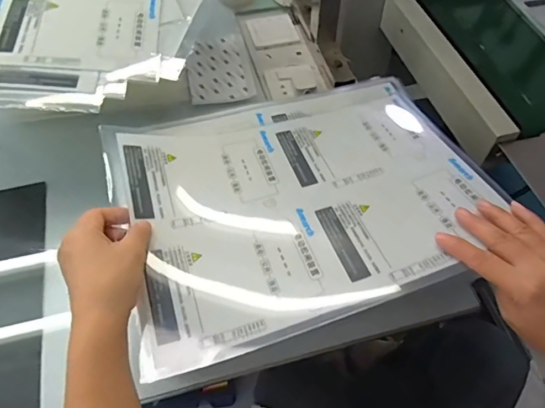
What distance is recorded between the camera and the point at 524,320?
0.347m

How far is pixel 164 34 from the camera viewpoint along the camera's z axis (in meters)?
0.557

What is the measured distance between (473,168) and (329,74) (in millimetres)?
361

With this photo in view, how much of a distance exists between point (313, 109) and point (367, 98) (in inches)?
3.00

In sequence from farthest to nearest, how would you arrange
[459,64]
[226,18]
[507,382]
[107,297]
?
[226,18]
[459,64]
[507,382]
[107,297]

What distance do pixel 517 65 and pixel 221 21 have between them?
124.8 cm

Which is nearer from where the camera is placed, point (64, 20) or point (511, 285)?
point (511, 285)

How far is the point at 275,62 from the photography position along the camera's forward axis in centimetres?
82.0

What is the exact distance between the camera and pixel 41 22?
0.547 metres

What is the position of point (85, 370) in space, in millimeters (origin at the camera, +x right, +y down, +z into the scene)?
(-136, 122, 309)

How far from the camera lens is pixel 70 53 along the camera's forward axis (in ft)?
1.736

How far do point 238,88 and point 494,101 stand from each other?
41.0 cm

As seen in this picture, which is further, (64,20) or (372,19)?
(372,19)

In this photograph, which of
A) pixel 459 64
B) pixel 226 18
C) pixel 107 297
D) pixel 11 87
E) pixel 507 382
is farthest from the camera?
pixel 226 18

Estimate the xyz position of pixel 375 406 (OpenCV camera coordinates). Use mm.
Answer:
(161, 316, 642)

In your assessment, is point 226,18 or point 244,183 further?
point 226,18

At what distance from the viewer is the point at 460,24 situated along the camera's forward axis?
159.9 cm

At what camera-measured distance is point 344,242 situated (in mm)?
426

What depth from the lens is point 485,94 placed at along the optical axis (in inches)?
27.44

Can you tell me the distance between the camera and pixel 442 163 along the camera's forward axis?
0.484 m

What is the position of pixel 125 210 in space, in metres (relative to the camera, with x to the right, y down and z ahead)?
(-0.147, 0.009, 0.438)

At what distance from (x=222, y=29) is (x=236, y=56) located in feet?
0.253
